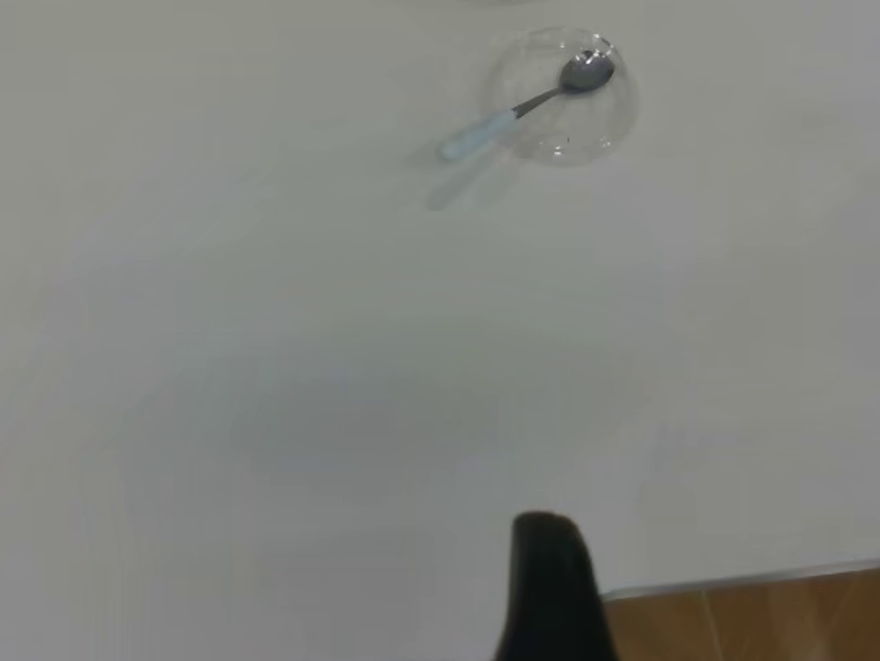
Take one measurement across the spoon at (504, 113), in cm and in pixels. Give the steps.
Physical size ≈ 11.6 cm
Opposite edges: (439, 146), (610, 60)
Size in the image = √((610 - 439)² + (146 - 60)²) = 191 px
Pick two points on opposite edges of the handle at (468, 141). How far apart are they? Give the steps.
Physical size ≈ 5.0 cm
Opposite edges: (439, 156), (516, 117)
Size in the image = √((516 - 439)² + (156 - 117)²) = 86 px
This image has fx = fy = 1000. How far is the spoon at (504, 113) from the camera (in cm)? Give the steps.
Depth = focal length × physical size / size in the image = 1000 × 11.6 / 191 = 60.7 cm
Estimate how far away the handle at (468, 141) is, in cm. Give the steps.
Depth = focal length × physical size / size in the image = 1000 × 5.0 / 86 = 58.1 cm
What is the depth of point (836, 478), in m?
0.482
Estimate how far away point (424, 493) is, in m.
0.479
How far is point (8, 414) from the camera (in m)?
0.497
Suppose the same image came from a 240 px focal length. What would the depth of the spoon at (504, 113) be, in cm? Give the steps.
Depth = focal length × physical size / size in the image = 240 × 11.6 / 191 = 14.6 cm
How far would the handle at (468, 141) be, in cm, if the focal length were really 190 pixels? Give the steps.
Depth = focal length × physical size / size in the image = 190 × 5.0 / 86 = 11.0 cm
